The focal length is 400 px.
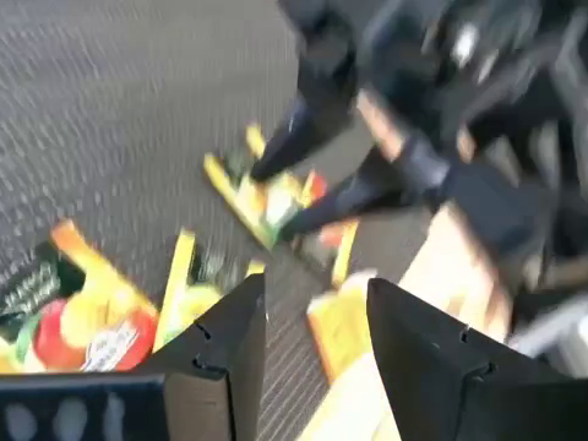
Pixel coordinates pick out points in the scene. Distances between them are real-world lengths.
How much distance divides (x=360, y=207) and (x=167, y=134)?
0.445ft

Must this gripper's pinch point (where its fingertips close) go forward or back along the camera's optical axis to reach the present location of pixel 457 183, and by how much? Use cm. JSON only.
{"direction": "forward", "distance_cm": 5.1}

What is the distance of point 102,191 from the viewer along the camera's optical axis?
213 mm

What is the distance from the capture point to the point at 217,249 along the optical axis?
0.827 ft

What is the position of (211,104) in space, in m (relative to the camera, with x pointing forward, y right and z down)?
(0.290, -0.061, -0.085)

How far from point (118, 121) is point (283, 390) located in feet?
0.638

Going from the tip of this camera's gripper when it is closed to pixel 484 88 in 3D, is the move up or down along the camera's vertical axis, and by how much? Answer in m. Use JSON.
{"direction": "up", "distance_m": 0.080}

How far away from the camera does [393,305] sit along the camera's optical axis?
0.288 ft

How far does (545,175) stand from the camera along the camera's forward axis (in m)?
0.789

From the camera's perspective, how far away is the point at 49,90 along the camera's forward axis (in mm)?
210

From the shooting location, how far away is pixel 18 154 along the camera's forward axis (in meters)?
0.190

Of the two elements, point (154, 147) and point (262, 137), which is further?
point (262, 137)

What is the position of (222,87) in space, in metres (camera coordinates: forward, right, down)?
(0.303, -0.055, -0.102)

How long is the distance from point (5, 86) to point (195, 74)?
0.124 m

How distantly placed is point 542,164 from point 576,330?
0.387m

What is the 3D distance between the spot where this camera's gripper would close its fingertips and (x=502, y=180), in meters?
0.093

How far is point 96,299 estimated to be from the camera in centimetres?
19.1

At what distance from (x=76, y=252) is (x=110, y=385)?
181 mm

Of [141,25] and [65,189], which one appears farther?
[141,25]

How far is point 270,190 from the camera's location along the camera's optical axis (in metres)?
0.296

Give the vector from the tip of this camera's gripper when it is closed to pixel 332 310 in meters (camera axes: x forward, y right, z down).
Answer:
(0.192, 0.021, 0.048)

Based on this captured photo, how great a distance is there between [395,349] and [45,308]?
0.162 metres

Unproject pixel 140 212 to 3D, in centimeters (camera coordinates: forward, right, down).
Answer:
(22.4, -8.8, -0.5)

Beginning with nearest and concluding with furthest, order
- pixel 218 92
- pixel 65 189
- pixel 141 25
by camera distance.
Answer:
pixel 65 189, pixel 141 25, pixel 218 92

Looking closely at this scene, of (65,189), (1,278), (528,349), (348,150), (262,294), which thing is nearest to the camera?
(262,294)

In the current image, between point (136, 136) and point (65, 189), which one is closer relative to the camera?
point (65, 189)

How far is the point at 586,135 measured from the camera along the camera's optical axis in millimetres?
847
